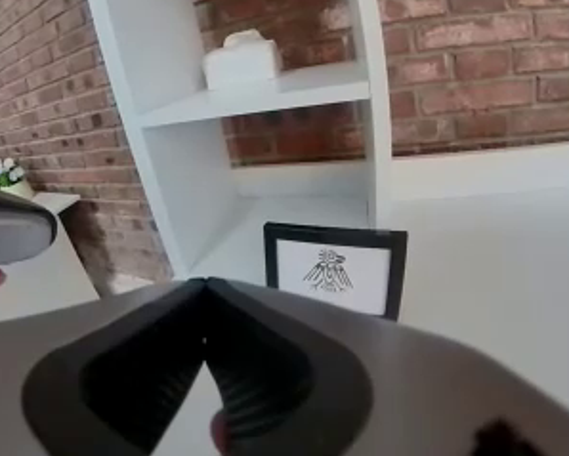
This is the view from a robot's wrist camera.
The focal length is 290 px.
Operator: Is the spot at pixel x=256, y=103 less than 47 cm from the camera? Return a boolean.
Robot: True
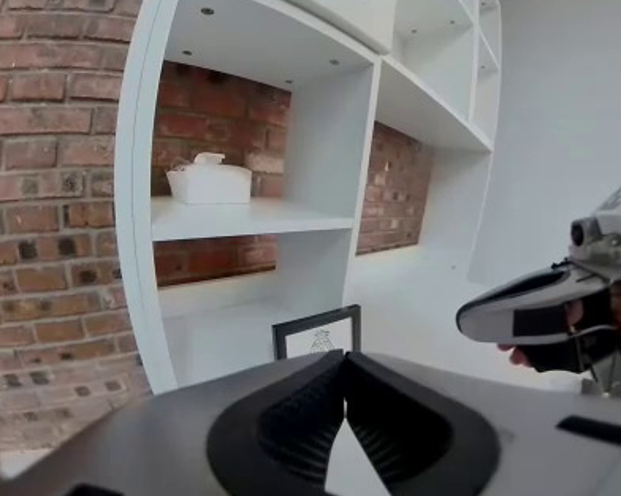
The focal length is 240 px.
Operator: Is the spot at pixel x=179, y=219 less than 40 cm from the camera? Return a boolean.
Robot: True
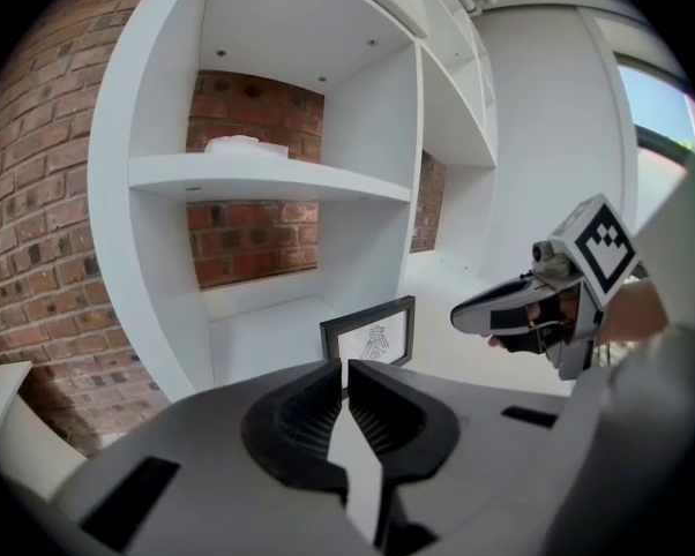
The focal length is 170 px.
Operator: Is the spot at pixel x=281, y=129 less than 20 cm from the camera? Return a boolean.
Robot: False
